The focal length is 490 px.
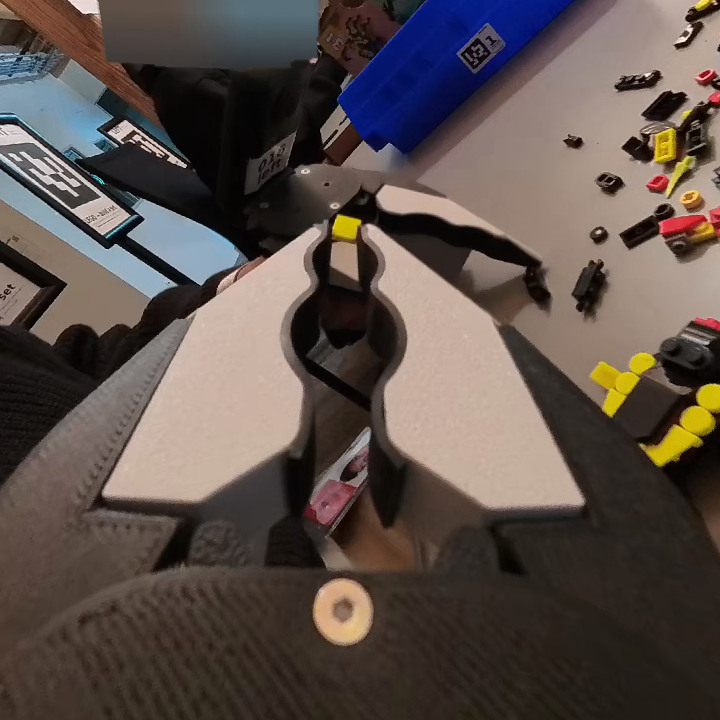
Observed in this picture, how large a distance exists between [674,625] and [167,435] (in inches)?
2.58

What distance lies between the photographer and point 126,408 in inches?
3.08

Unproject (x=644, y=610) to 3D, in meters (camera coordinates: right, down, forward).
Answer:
(0.031, 0.026, 0.061)

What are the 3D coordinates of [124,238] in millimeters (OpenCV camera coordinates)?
(-450, -241, 902)

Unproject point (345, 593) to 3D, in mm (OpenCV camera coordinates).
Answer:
(-2, 23, 58)

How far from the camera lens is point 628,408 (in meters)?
0.17

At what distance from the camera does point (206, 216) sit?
1140mm

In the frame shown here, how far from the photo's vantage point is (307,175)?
0.29 meters

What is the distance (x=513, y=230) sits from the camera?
0.31m

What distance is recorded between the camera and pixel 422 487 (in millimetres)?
74

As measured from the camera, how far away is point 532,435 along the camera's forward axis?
0.08 metres

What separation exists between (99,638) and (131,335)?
0.38 metres

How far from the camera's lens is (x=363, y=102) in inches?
19.23

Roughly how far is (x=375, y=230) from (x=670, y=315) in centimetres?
13.8

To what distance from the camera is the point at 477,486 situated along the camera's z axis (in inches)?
2.78
